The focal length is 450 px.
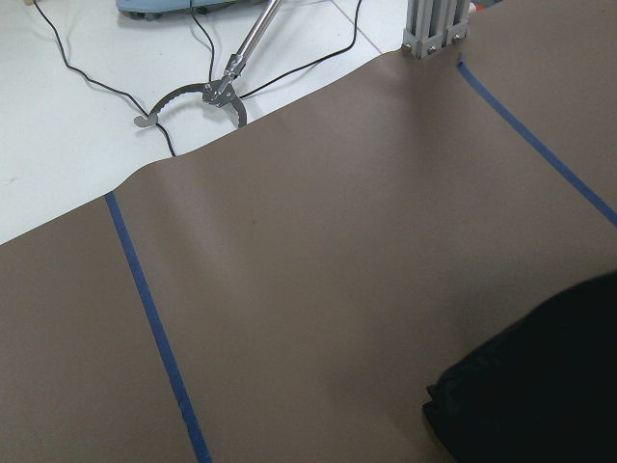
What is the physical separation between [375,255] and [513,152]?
0.569ft

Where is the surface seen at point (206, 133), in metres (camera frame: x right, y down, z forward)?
(-0.145, -0.143, 0.638)

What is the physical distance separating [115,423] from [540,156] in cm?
45.2

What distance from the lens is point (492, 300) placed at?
1.234 feet

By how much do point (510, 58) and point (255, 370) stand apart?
0.424 m

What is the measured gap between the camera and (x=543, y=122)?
45.0 centimetres

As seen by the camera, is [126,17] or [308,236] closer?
[308,236]

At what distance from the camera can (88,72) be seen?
0.730 m

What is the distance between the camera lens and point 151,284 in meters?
0.421

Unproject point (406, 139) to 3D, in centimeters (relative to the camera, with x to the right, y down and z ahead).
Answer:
(10.0, -9.7, 46.1)

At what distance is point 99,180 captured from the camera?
62.2 centimetres

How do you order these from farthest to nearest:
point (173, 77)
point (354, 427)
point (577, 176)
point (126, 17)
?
point (126, 17) → point (173, 77) → point (577, 176) → point (354, 427)

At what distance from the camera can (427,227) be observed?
41.4 cm

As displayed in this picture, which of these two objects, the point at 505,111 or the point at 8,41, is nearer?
the point at 505,111

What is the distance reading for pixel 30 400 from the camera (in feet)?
1.270

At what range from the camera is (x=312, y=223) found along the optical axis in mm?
431

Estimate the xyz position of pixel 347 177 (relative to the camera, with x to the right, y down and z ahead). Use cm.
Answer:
(3.9, -5.6, 44.9)

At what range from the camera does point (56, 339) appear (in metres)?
0.409

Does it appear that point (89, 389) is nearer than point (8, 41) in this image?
Yes

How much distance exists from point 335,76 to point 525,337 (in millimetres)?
460

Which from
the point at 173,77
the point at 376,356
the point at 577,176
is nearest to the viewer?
the point at 376,356

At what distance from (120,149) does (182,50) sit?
205 mm

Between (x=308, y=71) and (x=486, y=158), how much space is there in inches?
13.26
